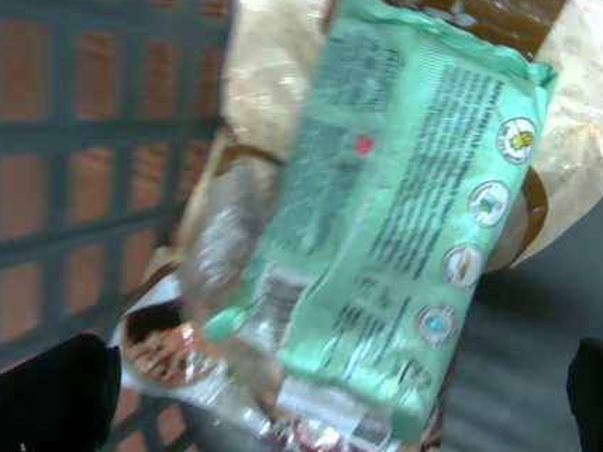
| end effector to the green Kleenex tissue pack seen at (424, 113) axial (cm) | 6.3 |
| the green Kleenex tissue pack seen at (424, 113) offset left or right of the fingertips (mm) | right: 29 |
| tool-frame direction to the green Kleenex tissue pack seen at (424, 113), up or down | up |
